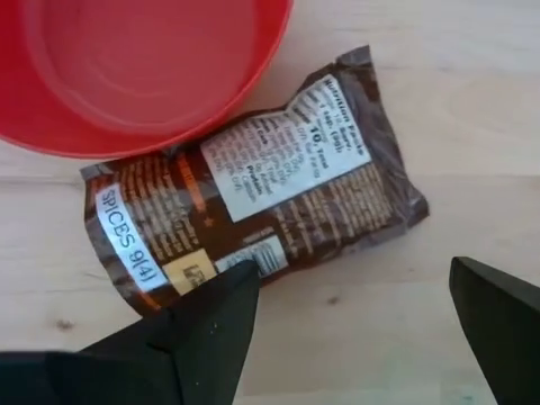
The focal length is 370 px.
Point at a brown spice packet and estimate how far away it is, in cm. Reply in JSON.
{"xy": [259, 185], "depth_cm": 12.6}
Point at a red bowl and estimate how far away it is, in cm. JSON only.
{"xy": [135, 68], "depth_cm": 14.2}
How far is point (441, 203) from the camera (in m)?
0.160
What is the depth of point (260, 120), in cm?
13.3
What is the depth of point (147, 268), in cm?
11.8
